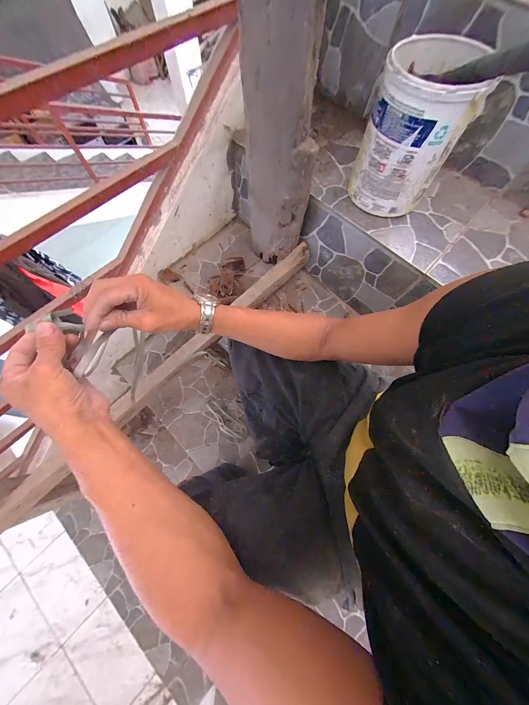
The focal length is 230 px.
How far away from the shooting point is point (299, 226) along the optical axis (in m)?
0.565

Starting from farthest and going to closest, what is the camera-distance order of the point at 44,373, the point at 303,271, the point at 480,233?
the point at 303,271 > the point at 480,233 > the point at 44,373

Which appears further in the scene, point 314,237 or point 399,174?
point 314,237

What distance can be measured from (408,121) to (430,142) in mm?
54

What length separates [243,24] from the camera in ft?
1.088

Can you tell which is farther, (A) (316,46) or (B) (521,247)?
(B) (521,247)

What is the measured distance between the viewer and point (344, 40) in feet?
1.608

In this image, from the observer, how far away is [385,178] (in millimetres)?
443

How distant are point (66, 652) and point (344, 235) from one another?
7.001 ft

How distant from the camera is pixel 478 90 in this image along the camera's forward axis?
1.063ft

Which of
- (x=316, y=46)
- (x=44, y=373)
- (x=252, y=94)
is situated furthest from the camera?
(x=252, y=94)

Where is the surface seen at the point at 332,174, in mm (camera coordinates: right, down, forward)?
(165, -433, 550)

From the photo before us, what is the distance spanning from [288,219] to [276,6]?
28.8cm

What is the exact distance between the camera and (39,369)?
0.773ft

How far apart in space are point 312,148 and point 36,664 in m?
2.332

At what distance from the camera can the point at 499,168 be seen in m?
0.504

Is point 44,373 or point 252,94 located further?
point 252,94

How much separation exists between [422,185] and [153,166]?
591 millimetres

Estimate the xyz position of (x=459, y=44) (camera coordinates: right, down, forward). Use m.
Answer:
(0.320, -0.507, 0.370)

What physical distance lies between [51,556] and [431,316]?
191.4 centimetres

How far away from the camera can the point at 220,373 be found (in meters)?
0.831

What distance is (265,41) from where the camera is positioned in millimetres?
339

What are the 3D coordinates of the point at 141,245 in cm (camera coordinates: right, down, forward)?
(-34.4, -29.9, 63.0)
